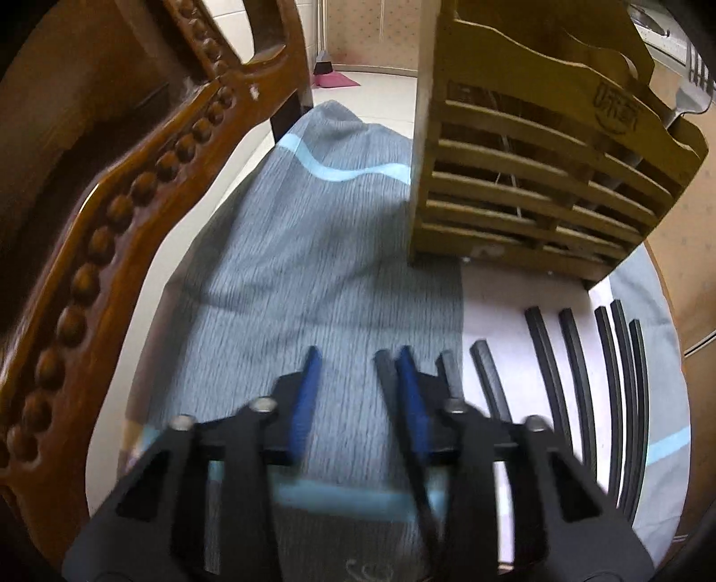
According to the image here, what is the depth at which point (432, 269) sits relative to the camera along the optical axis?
0.488ft

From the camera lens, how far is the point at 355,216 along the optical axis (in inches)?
6.50

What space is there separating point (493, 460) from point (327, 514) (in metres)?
0.079

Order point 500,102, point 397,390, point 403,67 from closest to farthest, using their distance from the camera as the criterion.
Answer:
point 500,102, point 397,390, point 403,67

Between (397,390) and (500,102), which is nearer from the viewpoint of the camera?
(500,102)

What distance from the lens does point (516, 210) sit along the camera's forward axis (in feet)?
0.360

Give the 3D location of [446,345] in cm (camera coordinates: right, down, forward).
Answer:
(4.3, 3.0, 12.8)

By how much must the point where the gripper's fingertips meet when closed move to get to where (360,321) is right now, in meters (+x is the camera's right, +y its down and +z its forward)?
(0.001, -0.017, 0.003)

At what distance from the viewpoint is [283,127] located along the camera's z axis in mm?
184

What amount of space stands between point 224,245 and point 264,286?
3.7 cm

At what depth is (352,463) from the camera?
10.0cm

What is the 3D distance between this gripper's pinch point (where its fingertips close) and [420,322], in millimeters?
35

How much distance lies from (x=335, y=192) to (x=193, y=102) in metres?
0.111

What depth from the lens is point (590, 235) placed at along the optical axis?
0.106 metres

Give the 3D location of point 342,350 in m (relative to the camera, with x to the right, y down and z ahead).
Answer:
(-0.008, 0.031, 0.127)

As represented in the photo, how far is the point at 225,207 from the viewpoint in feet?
0.491

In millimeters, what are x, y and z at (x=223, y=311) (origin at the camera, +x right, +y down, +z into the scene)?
(-71, 14, 131)

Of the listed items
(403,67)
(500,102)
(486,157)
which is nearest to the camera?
(500,102)

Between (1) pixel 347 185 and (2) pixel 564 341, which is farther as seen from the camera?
(1) pixel 347 185

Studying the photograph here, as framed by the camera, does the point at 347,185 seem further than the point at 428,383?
Yes

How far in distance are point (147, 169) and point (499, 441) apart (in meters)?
0.144

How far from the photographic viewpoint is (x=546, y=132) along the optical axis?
0.068 metres

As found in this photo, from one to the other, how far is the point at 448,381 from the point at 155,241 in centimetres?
13.6

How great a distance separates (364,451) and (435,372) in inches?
1.93

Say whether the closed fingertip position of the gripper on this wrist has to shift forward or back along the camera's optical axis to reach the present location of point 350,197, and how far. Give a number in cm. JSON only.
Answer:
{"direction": "forward", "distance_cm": 4.4}

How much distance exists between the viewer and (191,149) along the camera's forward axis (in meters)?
0.088

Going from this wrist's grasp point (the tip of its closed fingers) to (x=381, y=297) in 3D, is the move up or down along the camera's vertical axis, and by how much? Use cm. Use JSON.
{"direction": "up", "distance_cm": 2.9}
